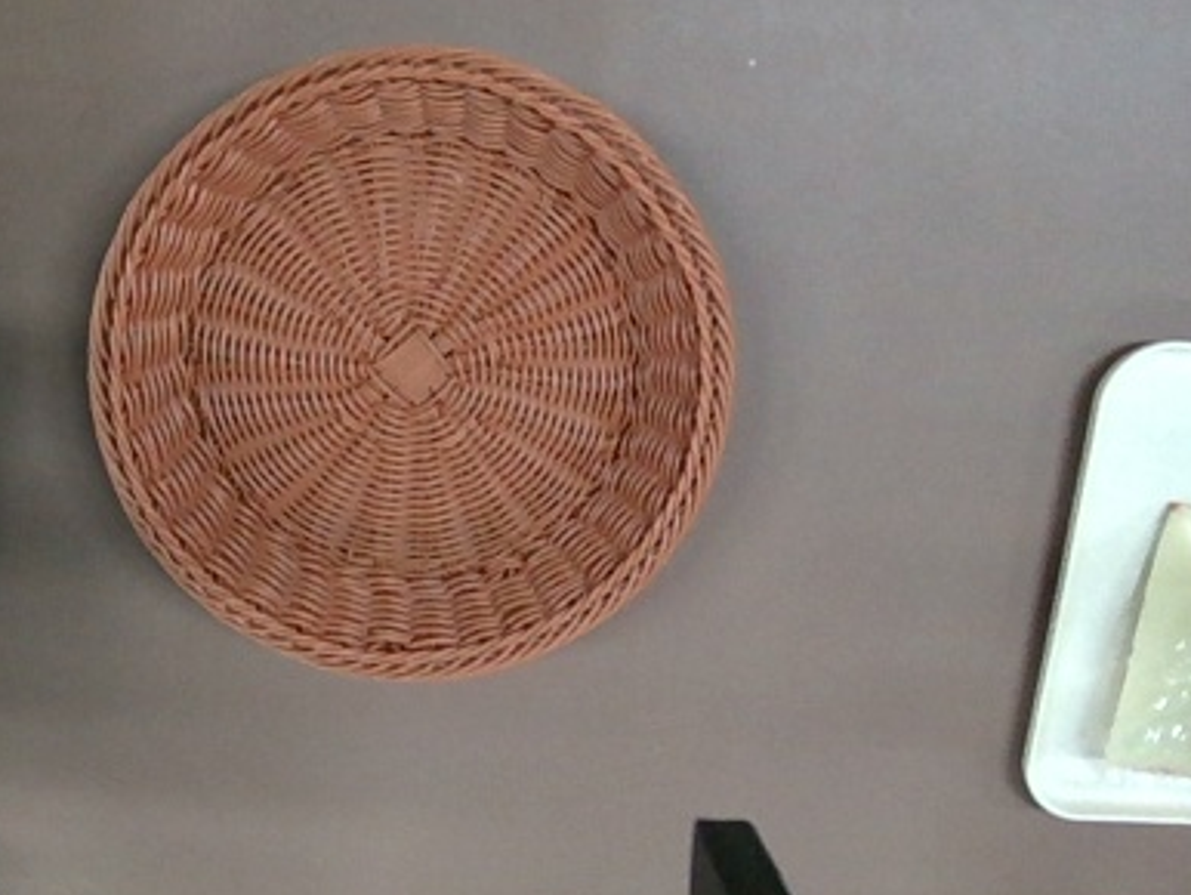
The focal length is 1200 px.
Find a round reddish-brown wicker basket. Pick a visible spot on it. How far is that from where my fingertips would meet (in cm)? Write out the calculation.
Where the fingertips would meet: at (348, 837), depth ≈ 16.3 cm
Round reddish-brown wicker basket: at (411, 359), depth ≈ 58.3 cm
Forward = object depth − fingertip depth = 58.3 − 16.3 = 42.0 cm
Right of the fingertips ≈ 0.0 cm
Down from the fingertips ≈ -9.8 cm
Distance = √(forward² + right² + down²) = √(42.0² + 0.0² + (-9.8)²) = 43.1 cm
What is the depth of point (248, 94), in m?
0.514
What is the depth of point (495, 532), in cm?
60.5
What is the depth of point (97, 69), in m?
0.564
